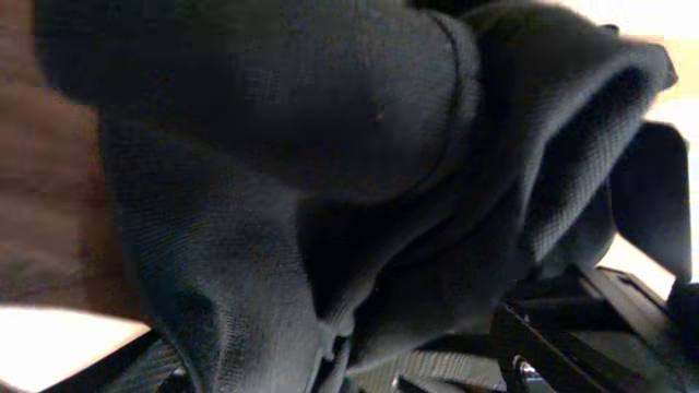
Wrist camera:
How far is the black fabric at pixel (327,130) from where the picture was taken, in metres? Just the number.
0.075
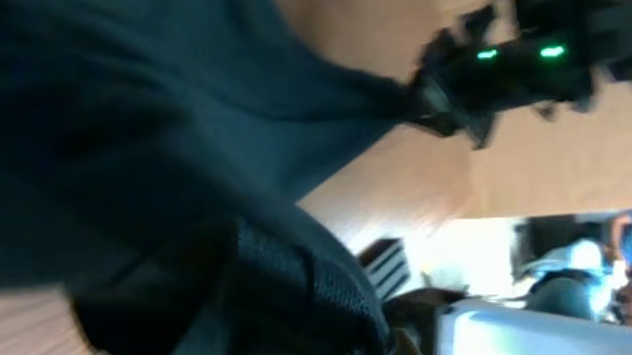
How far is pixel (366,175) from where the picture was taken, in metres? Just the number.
0.639
